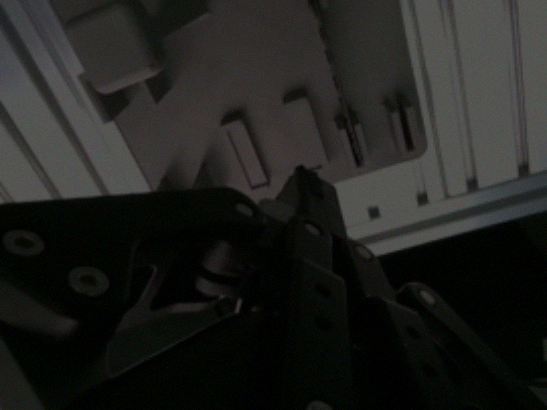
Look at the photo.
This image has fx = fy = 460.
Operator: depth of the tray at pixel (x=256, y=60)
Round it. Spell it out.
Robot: Thirty-one centimetres
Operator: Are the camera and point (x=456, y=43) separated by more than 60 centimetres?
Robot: No
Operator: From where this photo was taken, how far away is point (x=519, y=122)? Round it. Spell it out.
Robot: Thirty-three centimetres
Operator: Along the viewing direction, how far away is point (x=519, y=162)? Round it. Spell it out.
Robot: Thirty-five centimetres
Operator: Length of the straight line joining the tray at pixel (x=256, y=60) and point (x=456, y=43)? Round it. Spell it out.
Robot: Thirteen centimetres
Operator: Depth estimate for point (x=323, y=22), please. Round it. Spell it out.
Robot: Thirty centimetres
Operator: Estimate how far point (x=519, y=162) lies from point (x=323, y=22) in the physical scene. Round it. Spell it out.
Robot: Nineteen centimetres
